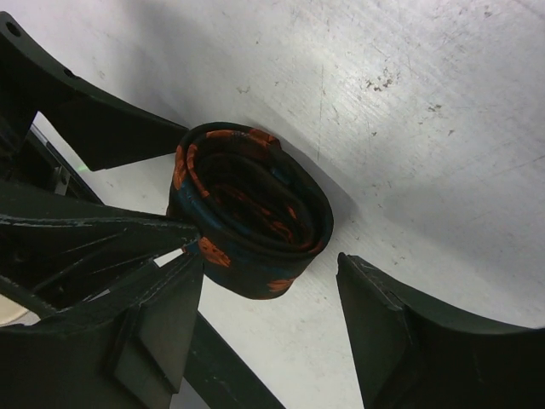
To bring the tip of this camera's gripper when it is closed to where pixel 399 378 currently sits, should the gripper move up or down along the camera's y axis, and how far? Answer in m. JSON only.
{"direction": "down", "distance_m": 0.023}

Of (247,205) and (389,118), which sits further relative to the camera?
(247,205)

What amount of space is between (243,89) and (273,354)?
0.212 metres

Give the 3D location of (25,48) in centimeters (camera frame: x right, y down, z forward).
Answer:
(-12.9, -8.1, 17.5)

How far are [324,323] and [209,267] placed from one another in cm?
9.6

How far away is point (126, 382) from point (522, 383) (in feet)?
0.240

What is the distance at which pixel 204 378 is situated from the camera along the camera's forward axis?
372 mm

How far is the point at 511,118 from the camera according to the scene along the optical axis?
0.127 metres

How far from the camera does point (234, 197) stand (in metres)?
0.192

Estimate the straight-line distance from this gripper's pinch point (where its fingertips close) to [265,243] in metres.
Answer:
0.011

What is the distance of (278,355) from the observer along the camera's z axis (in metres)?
0.277

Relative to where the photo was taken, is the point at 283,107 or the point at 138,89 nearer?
the point at 283,107

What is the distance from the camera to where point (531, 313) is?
15.0 cm

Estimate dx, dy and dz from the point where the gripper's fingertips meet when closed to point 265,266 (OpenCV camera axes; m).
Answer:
(0.000, 0.012, 0.014)

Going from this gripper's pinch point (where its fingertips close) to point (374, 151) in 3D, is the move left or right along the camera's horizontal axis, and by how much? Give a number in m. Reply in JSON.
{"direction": "right", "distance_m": 0.054}

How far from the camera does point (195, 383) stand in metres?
0.392

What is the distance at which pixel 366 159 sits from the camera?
0.551 ft

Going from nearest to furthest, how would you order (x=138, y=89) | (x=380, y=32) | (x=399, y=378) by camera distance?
(x=399, y=378), (x=380, y=32), (x=138, y=89)

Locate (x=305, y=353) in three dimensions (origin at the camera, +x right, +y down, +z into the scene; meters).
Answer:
(0.026, 0.115, 0.256)

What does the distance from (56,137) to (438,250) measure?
376 mm

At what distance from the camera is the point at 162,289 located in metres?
0.097

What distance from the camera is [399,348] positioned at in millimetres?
79

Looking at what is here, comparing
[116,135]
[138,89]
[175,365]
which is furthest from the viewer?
[138,89]

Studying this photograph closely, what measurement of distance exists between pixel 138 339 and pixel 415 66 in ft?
0.466

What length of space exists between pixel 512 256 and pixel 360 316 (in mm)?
85

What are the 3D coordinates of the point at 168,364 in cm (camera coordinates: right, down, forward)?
(-3.1, 4.9, 10.2)

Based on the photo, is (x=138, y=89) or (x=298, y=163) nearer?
(x=298, y=163)
